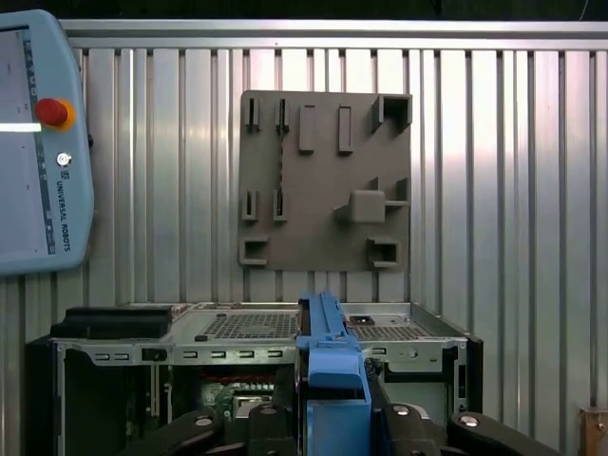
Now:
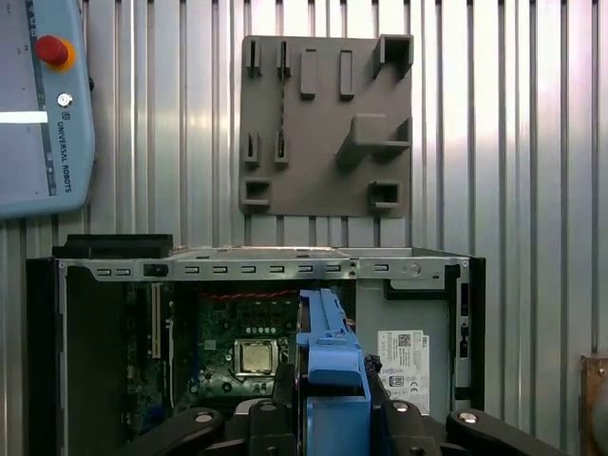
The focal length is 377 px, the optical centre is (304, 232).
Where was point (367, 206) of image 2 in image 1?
[365, 262]
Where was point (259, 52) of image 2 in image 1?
[258, 109]
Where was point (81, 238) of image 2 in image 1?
[79, 314]
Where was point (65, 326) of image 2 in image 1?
[63, 408]
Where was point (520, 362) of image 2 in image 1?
[518, 415]
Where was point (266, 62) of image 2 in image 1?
[265, 117]
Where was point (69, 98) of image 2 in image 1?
[68, 157]
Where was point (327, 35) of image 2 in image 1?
[326, 88]
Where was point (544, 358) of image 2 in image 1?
[543, 411]
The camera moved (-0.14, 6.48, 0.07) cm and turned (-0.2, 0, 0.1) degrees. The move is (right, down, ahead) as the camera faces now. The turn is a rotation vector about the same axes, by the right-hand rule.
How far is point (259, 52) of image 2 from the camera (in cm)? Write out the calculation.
In image 1: (258, 109)
Lens distortion: small
Without the rotation = (258, 109) rotated by (0.2, 0, -0.1) degrees = (258, 108)
Parallax in y = 108 − 52 = 56 px
Pixels from centre = 108 − 232 = -124 px
Depth = (focal length × move down − pixels from centre × move ahead) ÷ parallax = (377 × 6.48 − (-124) × 0.07) ÷ 56 = (2442.96 − (-8.68)) ÷ 56 = 2451.64 ÷ 56 = 43.8 cm
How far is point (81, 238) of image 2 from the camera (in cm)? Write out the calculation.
In image 1: (79, 314)
Lens distortion: small
Without the rotation = (79, 314) rotated by (0.2, 0, -0.1) degrees = (79, 313)
Parallax in y = 313 − 238 = 75 px
Pixels from centre = 313 − 232 = 81 px
Depth = (focal length × move down − pixels from centre × move ahead) ÷ parallax = (377 × 6.48 − 81 × 0.07) ÷ 75 = (2442.96 − 5.67) ÷ 75 = 2437.29 ÷ 75 = 32.5 cm
